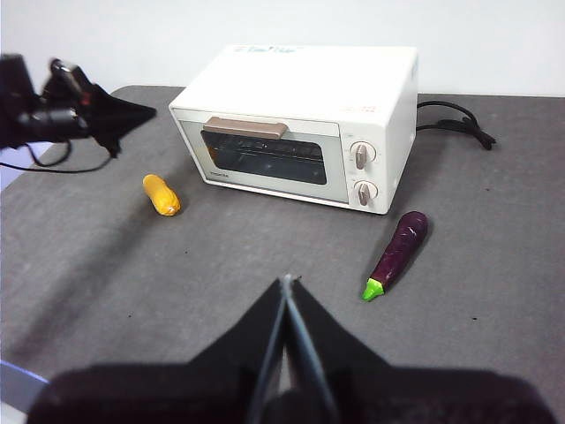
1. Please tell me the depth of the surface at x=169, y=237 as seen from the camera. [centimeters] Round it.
73 cm.
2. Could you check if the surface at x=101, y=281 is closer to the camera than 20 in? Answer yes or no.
No.
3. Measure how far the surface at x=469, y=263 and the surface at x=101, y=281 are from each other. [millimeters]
594 mm.
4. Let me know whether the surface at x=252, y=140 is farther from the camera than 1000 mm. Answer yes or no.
No.
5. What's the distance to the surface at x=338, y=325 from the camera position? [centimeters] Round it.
10 cm.
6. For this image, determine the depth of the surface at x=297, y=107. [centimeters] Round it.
57 cm.
